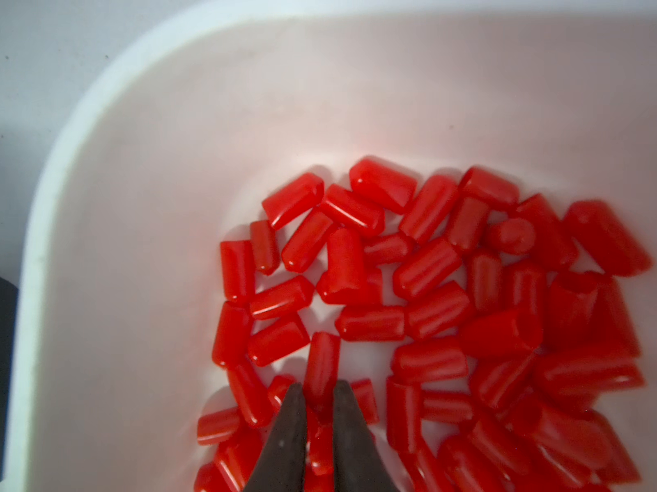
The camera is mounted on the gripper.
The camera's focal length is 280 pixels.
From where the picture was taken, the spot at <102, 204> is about 58 mm away.
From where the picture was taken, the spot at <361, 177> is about 98 mm away.
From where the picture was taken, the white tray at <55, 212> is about 52 mm away.
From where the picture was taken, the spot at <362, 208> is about 97 mm away.
